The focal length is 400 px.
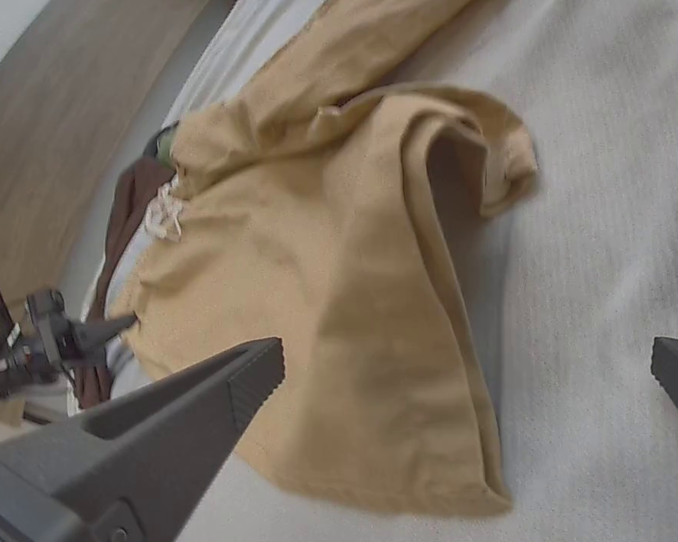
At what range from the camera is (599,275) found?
10.7cm

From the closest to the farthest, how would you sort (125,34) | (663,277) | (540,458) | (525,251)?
(663,277), (540,458), (525,251), (125,34)

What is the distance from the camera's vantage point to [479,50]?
6.87 inches

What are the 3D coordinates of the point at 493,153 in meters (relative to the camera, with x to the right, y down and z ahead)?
(0.058, -0.044, 0.139)

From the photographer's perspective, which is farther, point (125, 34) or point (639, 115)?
point (125, 34)

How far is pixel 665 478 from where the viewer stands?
3.12 inches

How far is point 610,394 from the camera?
3.83 inches

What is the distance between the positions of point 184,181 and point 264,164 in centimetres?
15.8

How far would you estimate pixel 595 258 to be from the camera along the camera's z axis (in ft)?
0.36

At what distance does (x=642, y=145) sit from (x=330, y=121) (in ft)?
0.56

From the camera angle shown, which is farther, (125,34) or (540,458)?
(125,34)

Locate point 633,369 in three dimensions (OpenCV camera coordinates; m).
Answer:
(0.078, 0.033, 0.093)

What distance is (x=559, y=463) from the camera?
0.345ft

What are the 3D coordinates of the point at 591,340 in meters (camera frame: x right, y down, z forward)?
(0.072, 0.025, 0.105)

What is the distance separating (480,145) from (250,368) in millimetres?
101

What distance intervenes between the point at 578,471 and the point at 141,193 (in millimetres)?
646

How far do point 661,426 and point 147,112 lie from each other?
123.1cm

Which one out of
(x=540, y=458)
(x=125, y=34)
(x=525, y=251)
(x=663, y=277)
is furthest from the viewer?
(x=125, y=34)

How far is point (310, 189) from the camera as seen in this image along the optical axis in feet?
0.83

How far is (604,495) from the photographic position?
0.300 feet

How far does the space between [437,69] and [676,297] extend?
6.80 inches

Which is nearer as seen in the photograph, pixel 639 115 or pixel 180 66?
pixel 639 115

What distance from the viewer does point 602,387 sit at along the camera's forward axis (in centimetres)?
9.9
